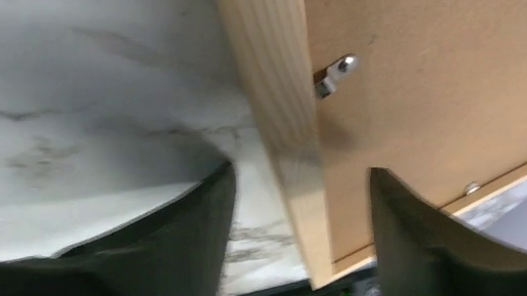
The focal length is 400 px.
### Tell the distance of the fingers tips to the small metal clip @ (340, 69). No need to be exact.
~5 centimeters

